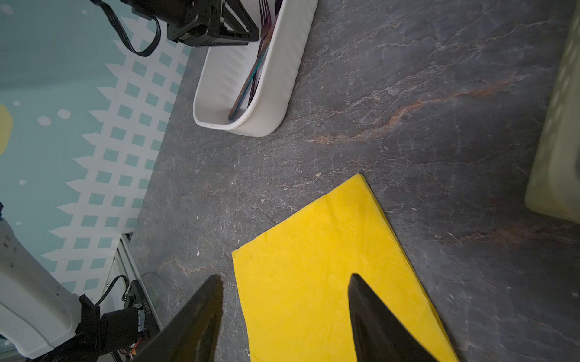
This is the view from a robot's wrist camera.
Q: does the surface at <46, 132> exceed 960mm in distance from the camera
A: No
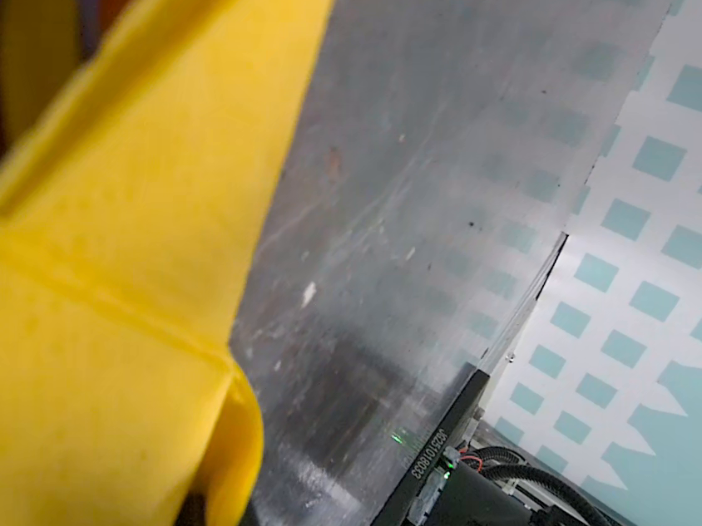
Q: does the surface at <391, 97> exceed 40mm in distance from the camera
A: Yes
